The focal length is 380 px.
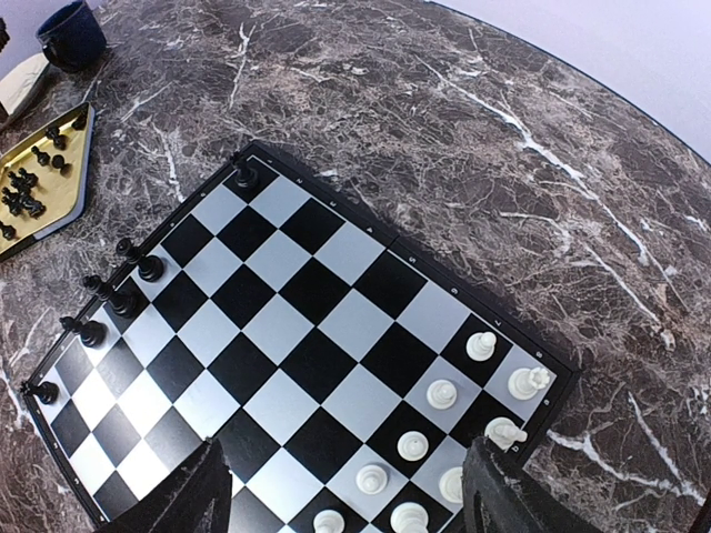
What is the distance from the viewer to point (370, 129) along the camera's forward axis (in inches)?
11.65

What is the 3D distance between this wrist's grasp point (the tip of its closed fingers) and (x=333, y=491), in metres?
0.11

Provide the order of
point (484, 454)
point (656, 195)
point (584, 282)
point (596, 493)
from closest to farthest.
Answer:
point (484, 454), point (596, 493), point (584, 282), point (656, 195)

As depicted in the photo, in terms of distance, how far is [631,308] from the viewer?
0.704 ft

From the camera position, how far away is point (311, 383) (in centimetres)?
20.3

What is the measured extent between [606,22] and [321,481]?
469 millimetres

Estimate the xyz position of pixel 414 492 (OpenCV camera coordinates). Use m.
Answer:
(0.036, 0.117, 0.173)

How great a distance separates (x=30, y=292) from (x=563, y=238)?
1.469 feet

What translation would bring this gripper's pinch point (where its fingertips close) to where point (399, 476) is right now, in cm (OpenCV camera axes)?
(2.8, 5.8, 8.4)

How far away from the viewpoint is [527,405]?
0.18 m

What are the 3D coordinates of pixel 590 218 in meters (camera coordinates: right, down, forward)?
(0.185, -0.037, 0.245)

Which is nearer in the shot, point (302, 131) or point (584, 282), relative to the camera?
point (584, 282)

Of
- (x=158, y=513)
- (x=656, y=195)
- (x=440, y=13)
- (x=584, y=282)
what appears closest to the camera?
(x=158, y=513)

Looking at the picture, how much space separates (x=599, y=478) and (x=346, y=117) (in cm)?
32.7

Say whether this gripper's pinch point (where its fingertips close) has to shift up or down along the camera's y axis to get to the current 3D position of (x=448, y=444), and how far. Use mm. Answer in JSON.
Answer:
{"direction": "down", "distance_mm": 42}

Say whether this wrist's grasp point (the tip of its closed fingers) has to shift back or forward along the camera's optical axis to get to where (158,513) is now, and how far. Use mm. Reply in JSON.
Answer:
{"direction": "back", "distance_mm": 36}

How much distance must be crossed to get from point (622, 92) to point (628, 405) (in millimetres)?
339

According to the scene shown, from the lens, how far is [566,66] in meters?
0.32

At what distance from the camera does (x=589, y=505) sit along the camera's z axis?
168 mm

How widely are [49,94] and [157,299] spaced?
453 millimetres

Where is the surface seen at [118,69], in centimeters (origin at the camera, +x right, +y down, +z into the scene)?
(-30.0, -26.1, 39.4)

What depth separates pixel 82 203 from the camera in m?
0.29

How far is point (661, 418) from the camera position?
181 mm

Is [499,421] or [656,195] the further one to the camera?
[656,195]

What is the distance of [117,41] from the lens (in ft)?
1.43

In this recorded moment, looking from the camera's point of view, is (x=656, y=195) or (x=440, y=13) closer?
(x=656, y=195)

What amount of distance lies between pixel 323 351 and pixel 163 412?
10.6cm
